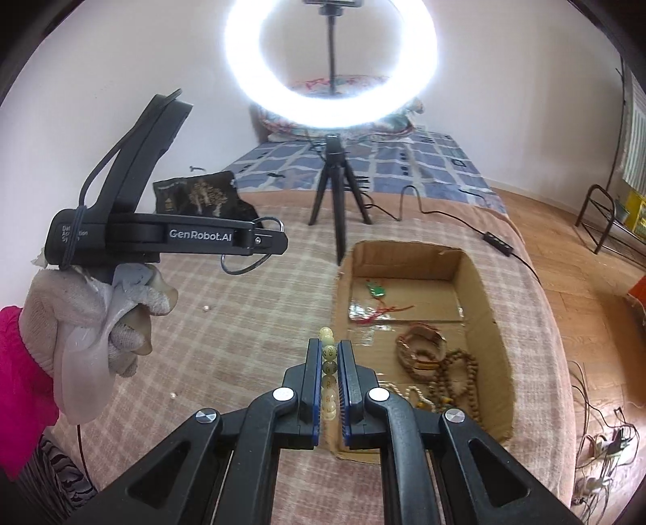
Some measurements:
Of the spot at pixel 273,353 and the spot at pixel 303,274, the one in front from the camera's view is the spot at pixel 273,353.
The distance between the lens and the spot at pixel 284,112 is 28 cm.
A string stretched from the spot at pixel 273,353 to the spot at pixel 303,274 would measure 14 cm.
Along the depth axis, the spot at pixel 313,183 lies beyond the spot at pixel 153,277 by 52 cm.
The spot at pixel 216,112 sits 74 cm from the camera.
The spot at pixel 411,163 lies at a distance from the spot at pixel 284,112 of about 64 cm.
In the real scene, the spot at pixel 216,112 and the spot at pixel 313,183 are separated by 56 cm, point to point.
